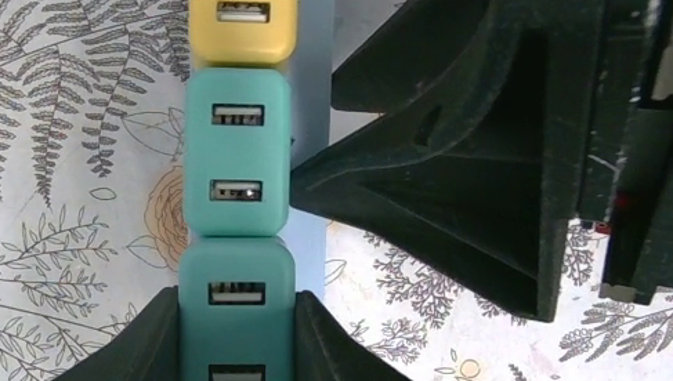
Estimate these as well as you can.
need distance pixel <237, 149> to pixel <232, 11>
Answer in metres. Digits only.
0.032

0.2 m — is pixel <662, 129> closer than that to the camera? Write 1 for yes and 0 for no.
1

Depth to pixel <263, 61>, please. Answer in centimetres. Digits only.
14.2

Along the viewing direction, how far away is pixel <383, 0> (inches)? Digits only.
8.6

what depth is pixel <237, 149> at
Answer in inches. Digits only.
5.5

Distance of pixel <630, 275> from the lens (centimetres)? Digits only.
13.3

